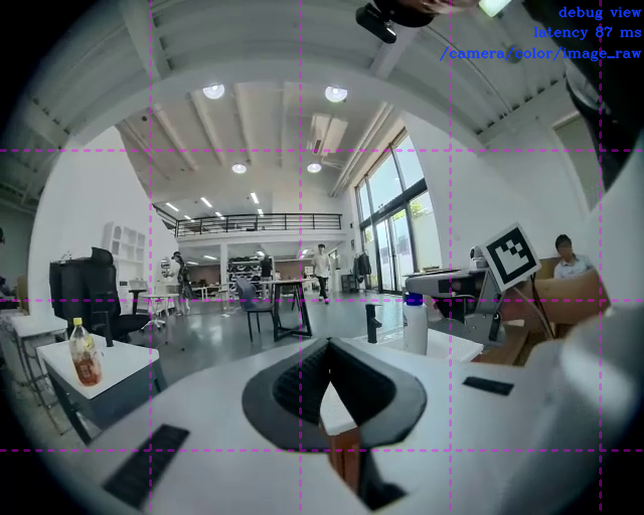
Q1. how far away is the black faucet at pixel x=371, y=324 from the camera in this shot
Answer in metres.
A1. 0.62 m

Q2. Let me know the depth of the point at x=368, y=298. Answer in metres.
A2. 4.26 m

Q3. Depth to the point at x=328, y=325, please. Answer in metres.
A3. 2.28 m

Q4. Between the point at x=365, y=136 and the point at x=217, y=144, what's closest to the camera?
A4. the point at x=365, y=136

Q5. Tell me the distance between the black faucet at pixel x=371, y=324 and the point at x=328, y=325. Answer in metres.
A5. 1.82 m

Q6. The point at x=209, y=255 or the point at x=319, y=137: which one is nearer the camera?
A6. the point at x=319, y=137

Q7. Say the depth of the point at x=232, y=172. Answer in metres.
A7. 5.76 m

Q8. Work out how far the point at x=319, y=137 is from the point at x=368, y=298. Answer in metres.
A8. 4.93 m

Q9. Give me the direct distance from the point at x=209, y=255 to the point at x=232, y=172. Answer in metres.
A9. 3.92 m

